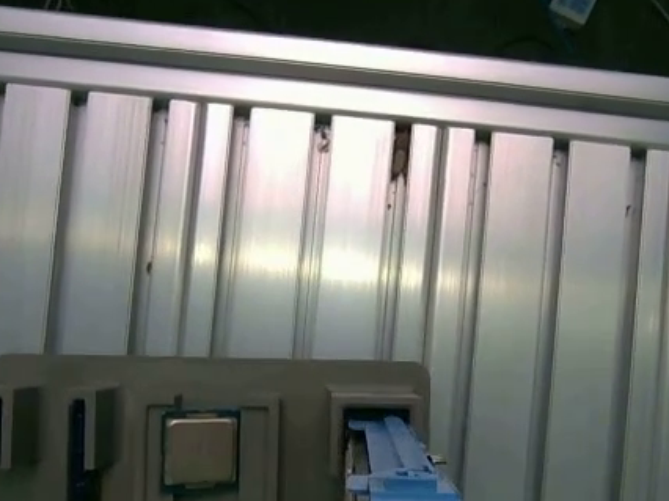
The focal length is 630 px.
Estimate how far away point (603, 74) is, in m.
0.31
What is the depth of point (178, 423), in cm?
28.2
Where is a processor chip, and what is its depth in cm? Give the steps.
Location: (201, 449)
Edges: (201, 413), (201, 487)
Size in the image = 487 - 413 = 74 px
Physical size ≈ 3.4 cm
Distance from the camera = focal length × physical size / size in the image = 630 × 3.4 / 74 = 28.9 cm
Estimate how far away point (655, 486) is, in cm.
31.2
